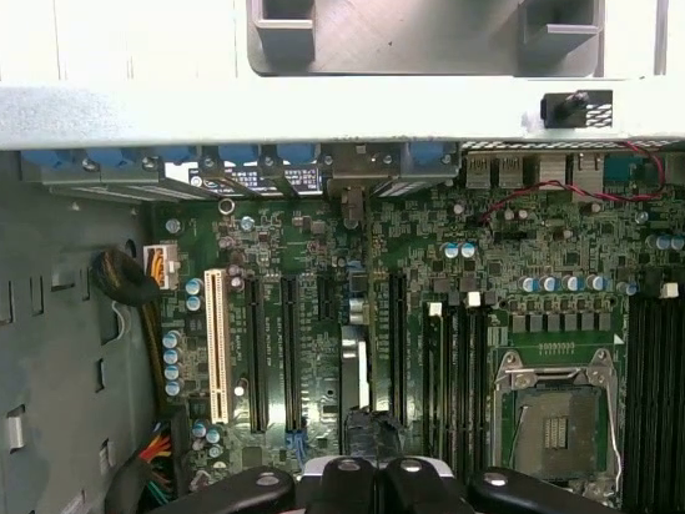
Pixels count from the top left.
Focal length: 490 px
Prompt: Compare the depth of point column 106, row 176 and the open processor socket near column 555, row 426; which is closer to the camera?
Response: point column 106, row 176

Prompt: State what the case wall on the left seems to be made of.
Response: It seems to be made of grey sheet metal.

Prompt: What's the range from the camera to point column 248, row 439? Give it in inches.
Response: 11.2

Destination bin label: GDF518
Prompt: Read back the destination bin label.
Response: GDF518

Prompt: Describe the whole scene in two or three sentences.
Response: The view looks down into an open computer case with a green circuit board full of slots, connectors and small components. A processor socket with a metal frame is at the lower right, and bundles of cables run down the left side. Dark gripper fingers reach in from the bottom edge.

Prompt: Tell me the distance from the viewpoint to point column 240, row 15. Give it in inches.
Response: 11.6

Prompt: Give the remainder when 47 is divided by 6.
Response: 5

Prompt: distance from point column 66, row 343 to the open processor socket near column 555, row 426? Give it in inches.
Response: 10.4

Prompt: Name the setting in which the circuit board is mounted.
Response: It is mounted inside an open computer case.

